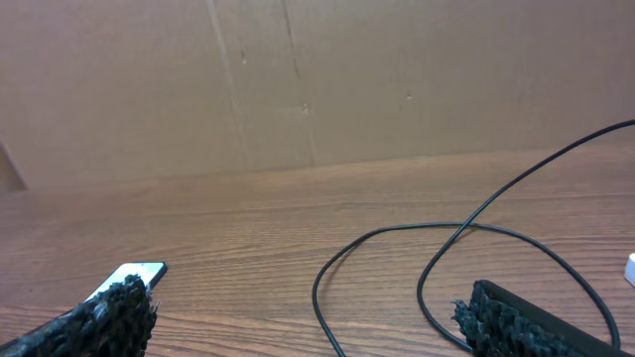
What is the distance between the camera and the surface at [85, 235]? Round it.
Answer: ~0.57 meters
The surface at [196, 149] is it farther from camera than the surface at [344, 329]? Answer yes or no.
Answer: yes
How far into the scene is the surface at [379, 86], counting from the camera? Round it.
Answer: ~0.57 meters
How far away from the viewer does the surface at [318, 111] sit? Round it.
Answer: ~0.61 meters
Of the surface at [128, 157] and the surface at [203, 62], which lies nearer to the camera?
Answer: the surface at [203, 62]
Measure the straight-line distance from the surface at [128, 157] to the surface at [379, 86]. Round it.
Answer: ~0.59 meters
